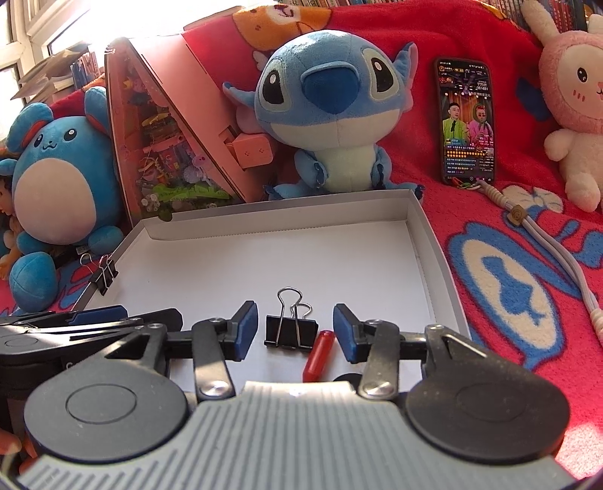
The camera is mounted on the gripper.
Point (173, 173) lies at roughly 286 mm from the camera.
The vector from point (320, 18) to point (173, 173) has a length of 257 mm.
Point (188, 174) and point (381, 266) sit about 214 mm from each other.
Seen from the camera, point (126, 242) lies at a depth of 265 mm.
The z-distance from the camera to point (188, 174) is 279 mm.
